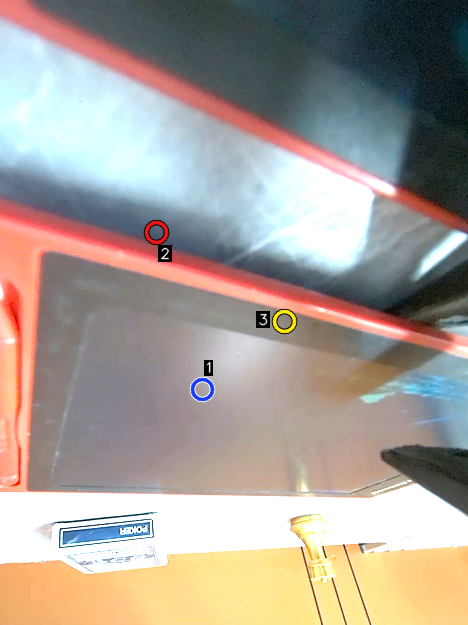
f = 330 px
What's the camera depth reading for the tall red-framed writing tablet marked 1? Looks like 9.9 cm.
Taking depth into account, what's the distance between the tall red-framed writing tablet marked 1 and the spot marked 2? Estimated: 4.7 cm.
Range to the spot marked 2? It's roughly 7.4 cm from the lens.
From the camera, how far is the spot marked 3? It's roughly 8.4 cm from the lens.
